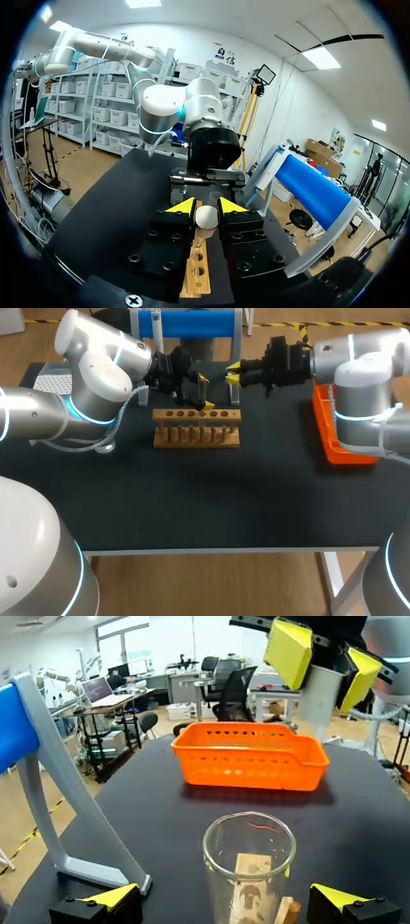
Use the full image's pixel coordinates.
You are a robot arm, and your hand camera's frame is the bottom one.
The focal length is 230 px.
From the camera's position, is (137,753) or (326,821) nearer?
(326,821)

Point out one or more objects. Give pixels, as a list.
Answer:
- clear glass test tube (247, 891)
- gray cup (320, 699)

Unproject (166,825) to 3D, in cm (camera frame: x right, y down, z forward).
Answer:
(-6.3, 8.9, 36.4)

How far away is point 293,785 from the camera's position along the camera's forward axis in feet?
1.348

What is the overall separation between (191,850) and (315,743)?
34.9 centimetres

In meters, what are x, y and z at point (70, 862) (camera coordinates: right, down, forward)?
(-0.206, 0.129, 0.283)

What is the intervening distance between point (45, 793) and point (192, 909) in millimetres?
2562

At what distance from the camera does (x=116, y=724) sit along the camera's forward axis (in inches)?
112.16

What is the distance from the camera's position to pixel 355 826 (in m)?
0.315

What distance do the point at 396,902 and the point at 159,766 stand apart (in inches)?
21.25

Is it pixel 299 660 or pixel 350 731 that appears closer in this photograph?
pixel 299 660

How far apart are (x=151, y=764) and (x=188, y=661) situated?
424.0 centimetres

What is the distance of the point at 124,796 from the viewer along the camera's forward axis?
0.451 m

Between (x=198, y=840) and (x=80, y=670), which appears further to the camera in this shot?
(x=80, y=670)

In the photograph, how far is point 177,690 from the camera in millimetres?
3869

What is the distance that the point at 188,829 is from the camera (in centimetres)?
35.0

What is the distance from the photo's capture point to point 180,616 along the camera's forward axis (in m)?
4.429

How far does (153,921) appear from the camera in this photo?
216mm
